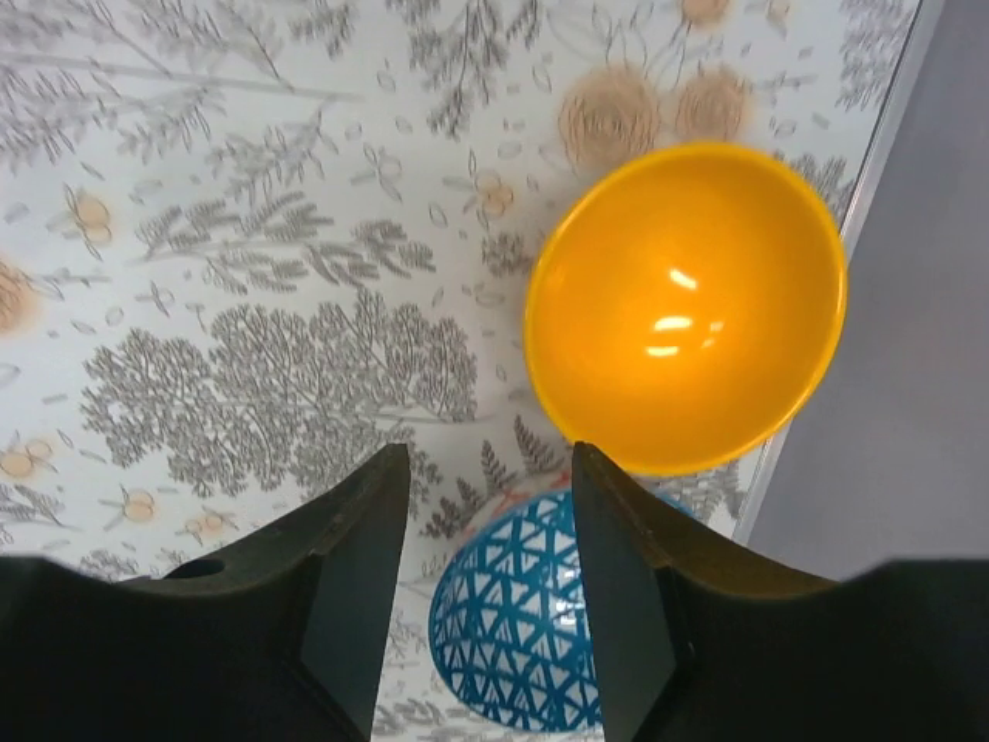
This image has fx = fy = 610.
> Quick one: fingertip distance to the yellow bowl at column 685, row 305 in mm? Return JSON.
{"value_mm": 124}
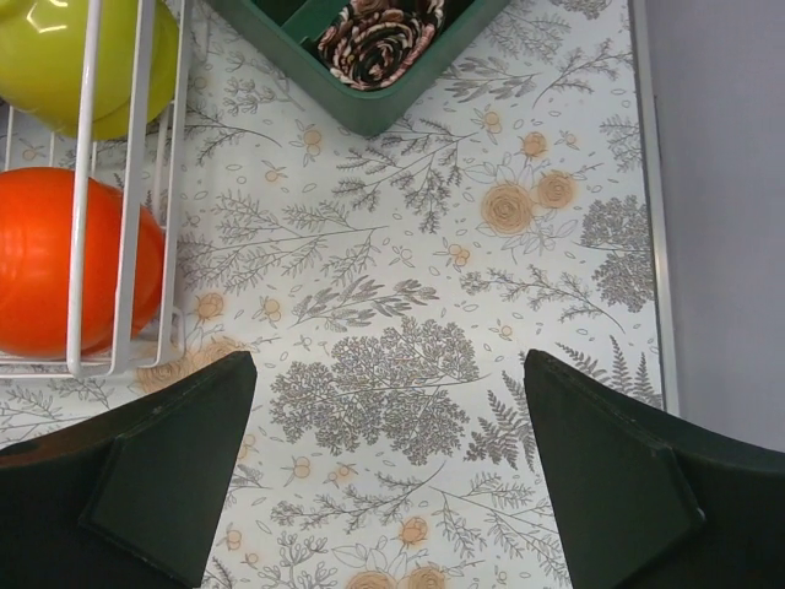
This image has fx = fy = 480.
> Quick one: fingertip distance to the rack at column 160, row 344 in mm? Return JSON.
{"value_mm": 214}
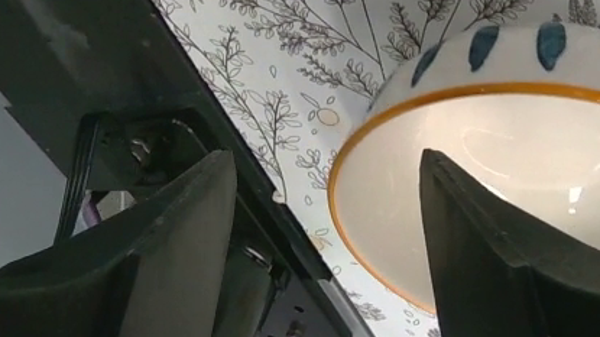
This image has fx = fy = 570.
> Quick one: fingertip distance to the bowl at column 577, row 122 in mm? Return JSON.
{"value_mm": 90}
